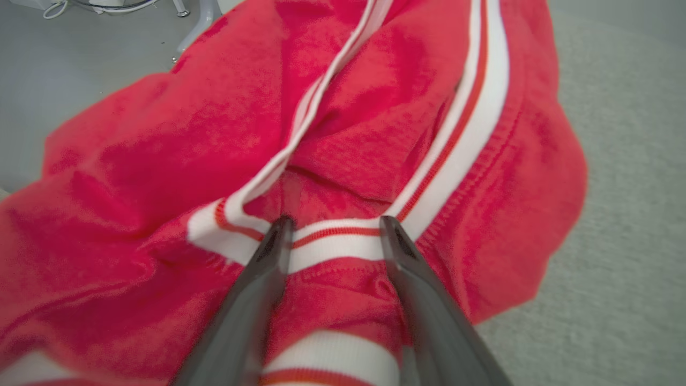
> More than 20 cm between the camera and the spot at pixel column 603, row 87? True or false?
False.
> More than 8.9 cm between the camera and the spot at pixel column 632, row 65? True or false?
True.
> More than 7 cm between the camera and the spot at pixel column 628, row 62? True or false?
True.
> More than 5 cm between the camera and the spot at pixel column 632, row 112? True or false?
True.
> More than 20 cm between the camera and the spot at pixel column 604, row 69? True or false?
False.
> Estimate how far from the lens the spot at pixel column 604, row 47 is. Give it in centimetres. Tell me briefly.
The spot at pixel column 604, row 47 has a depth from the camera of 13.4 cm.
